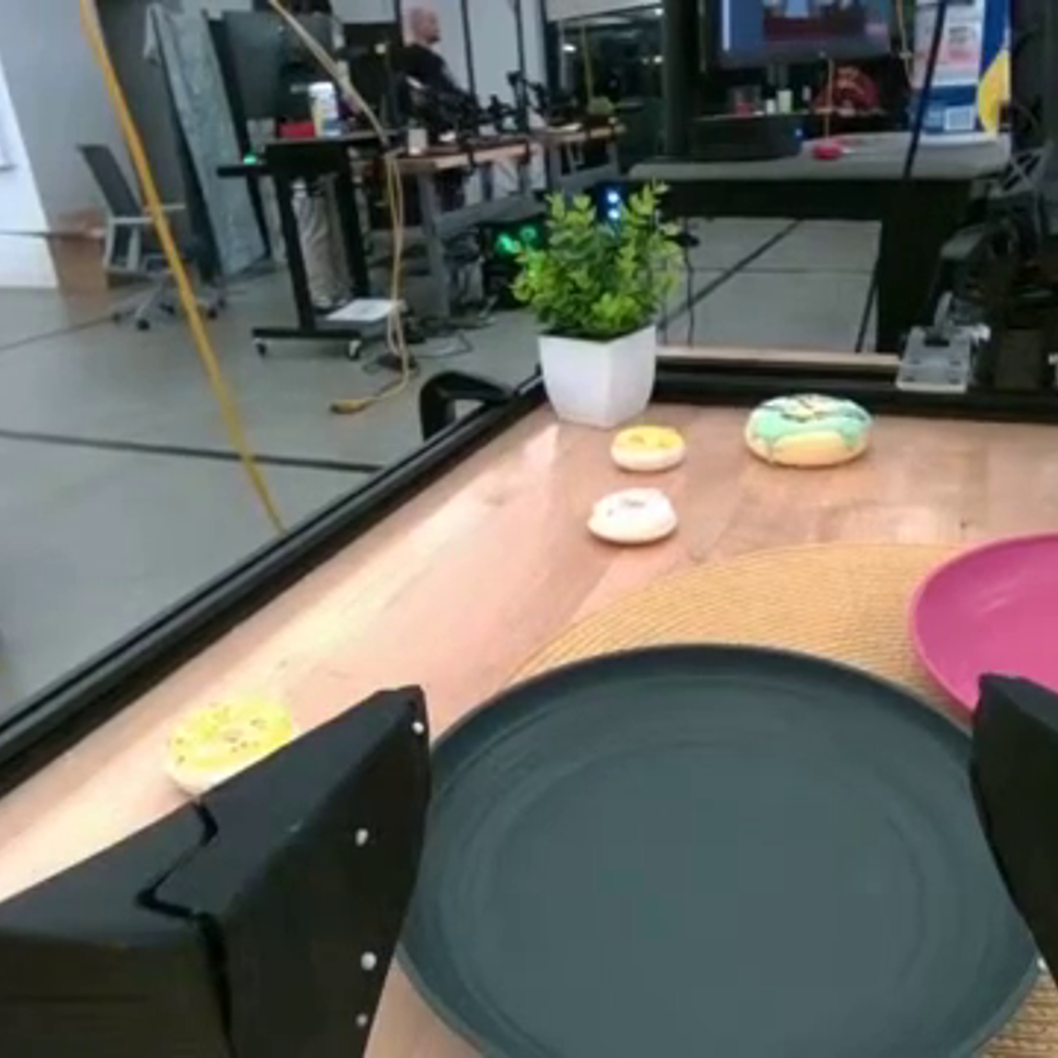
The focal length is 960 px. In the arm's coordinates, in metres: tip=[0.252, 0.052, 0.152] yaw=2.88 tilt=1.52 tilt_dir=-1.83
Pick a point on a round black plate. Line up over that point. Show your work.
Round black plate: at (709, 891)
Going straight down, the gripper lands: below the picture
Error right in the picture ≈ 0.015 m
Error up in the picture ≈ 0.130 m
Picture right, in the arm's axes = (cos(yaw), sin(yaw)) = (cos(2.88), sin(2.88)) = (-0.966, 0.259)
Picture up, in the arm's axes = (-sin(yaw), cos(yaw)) = (-0.259, -0.966)
Move = error right × picture right + error up × picture up = 0.015 × (-0.966, 0.259) + 0.130 × (-0.259, -0.966) = (-0.048, -0.122) m
Target = tip + move = (0.252, 0.052) + (-0.048, -0.122) = (0.204, -0.070) m
Distance to move = √((-0.048)² + (-0.122)²) = 0.131 m
Already lined up (within 0.02 m)? 0.131 ≥ 0.02, so no
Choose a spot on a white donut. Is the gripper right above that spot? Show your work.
White donut: at (633, 515)
Going straight down, the gripper lands: below the picture
Error right in the picture ≈ -0.001 m
Error up in the picture ≈ 0.411 m
Picture right, in the arm's axes = (cos(yaw), sin(yaw)) = (cos(2.88), sin(2.88)) = (-0.966, 0.259)
Picture up, in the arm's axes = (-sin(yaw), cos(yaw)) = (-0.259, -0.966)
Move = error right × picture right + error up × picture up = -0.001 × (-0.966, 0.259) + 0.411 × (-0.259, -0.966) = (-0.105, -0.397) m
Target = tip + move = (0.252, 0.052) + (-0.105, -0.397) = (0.147, -0.345) m
Distance to move = √((-0.105)² + (-0.397)²) = 0.411 m
Lined up (within 0.02 m)? 0.411 ≥ 0.02, so no
